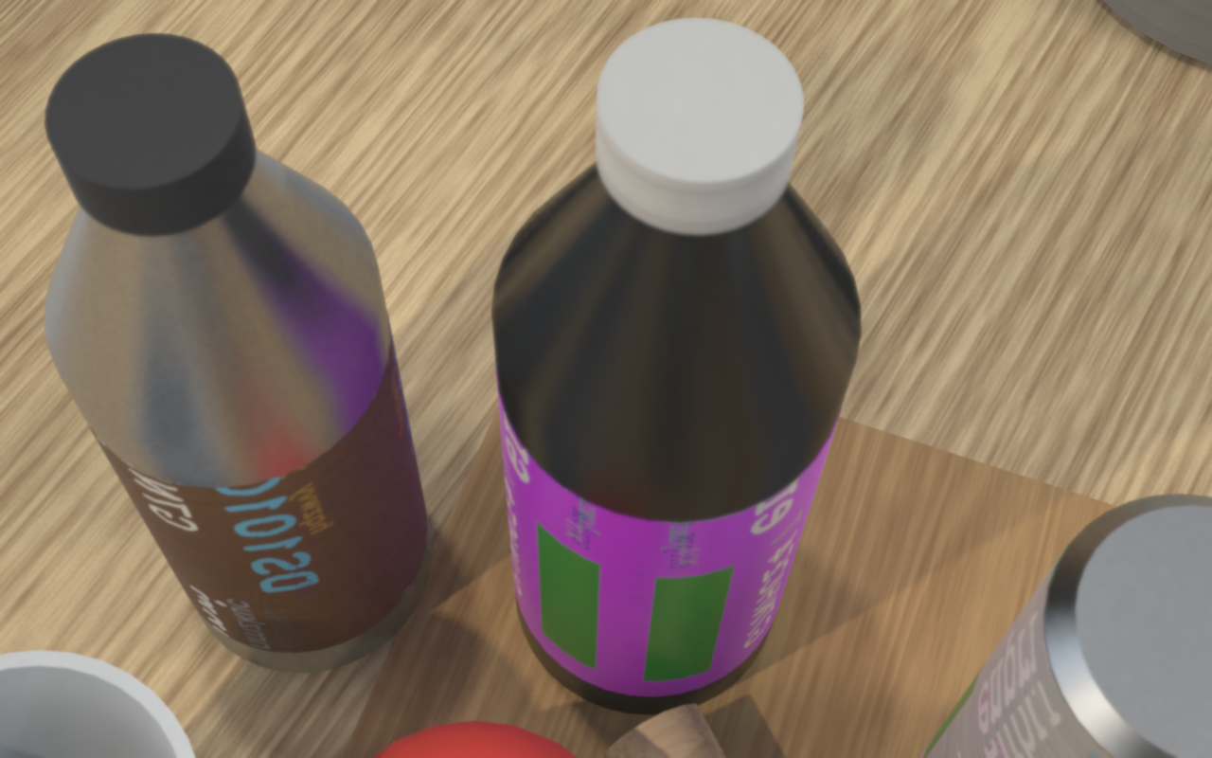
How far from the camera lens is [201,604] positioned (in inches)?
14.44

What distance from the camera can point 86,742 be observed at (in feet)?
1.079

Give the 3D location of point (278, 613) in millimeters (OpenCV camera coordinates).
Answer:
(-72, 52, 355)

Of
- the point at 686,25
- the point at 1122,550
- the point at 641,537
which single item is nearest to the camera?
the point at 686,25

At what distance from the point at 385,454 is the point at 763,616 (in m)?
0.094

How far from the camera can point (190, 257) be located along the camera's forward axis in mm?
260

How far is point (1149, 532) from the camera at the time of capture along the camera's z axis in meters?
0.268

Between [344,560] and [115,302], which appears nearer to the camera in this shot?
[115,302]

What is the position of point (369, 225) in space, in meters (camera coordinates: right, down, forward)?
(-0.067, -0.043, 0.454)

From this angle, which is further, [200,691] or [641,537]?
[200,691]

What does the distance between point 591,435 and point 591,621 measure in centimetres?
8.3

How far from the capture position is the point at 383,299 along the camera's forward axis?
30.2cm

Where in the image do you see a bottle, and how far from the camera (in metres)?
(234, 359), 0.273 metres

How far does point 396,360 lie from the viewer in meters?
0.326

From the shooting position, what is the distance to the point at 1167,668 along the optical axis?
256mm

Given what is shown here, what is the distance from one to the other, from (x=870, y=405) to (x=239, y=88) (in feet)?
0.745

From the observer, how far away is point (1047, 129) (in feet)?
1.560

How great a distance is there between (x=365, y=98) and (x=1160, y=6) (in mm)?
237
